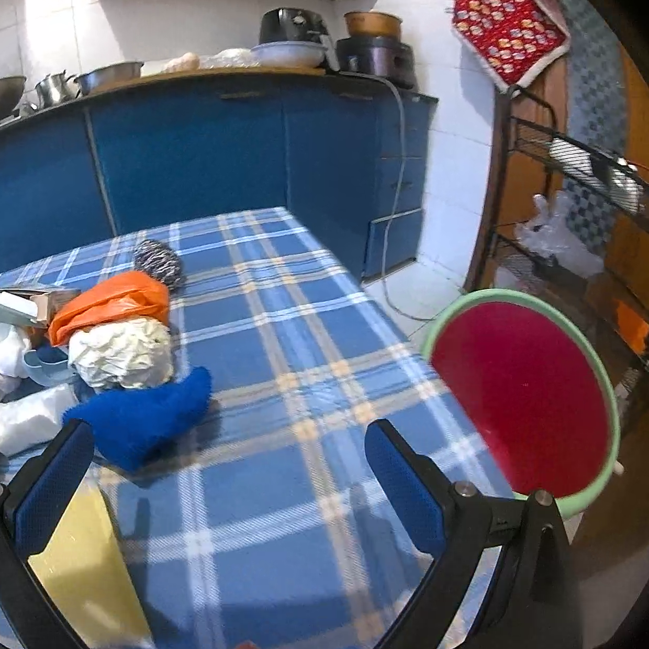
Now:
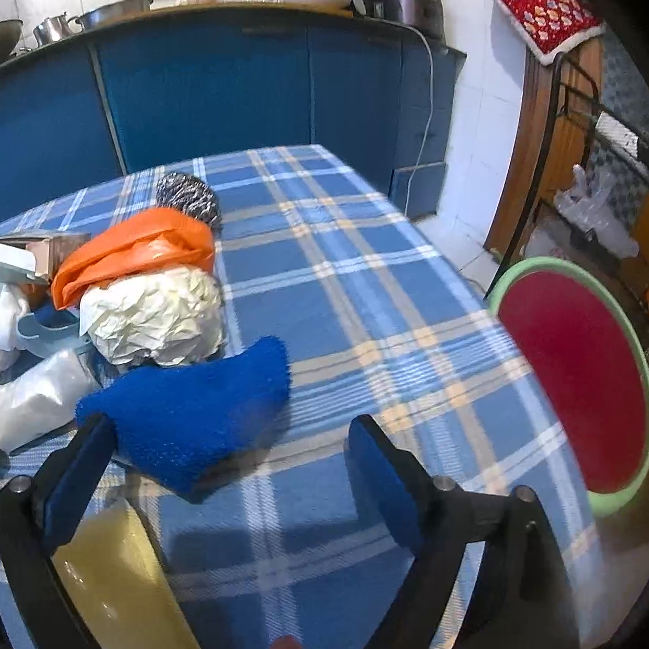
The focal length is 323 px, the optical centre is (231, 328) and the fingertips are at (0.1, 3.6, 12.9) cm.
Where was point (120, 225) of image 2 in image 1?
[103, 284]
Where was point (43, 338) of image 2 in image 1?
[43, 370]
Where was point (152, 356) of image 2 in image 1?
[119, 381]
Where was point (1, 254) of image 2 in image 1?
[11, 302]
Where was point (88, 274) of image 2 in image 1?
[75, 321]
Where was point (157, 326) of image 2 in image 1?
[122, 359]
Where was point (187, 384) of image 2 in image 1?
[140, 402]
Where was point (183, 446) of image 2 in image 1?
[134, 446]
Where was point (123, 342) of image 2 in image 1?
[98, 370]
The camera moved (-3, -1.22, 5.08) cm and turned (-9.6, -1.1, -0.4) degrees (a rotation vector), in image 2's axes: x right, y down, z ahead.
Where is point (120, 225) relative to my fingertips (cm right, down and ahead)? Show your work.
In image 1: (103, 284)
Lens distortion: too large to triangulate
Depth ≈ 17.6 cm
Right of the camera ≈ -6.6 cm
Down from the camera ≈ -6.1 cm
From the fingertips = (right, down, depth) - fingertips = (-6.6, -6.1, 17.6) - (0.1, 3.6, 12.9) = (-6.7, -9.7, 4.7) cm
Between the fingers? no
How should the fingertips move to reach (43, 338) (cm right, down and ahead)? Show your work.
In image 1: (43, 370)
Lens distortion: too large to triangulate
Depth ≈ 14.9 cm
Right of the camera ≈ -9.9 cm
Down from the camera ≈ 0.5 cm
From the fingertips = (right, down, depth) - fingertips = (-9.9, 0.5, 14.9) - (0.1, 3.6, 12.9) = (-10.0, -3.1, 2.0) cm
Between the fingers? no
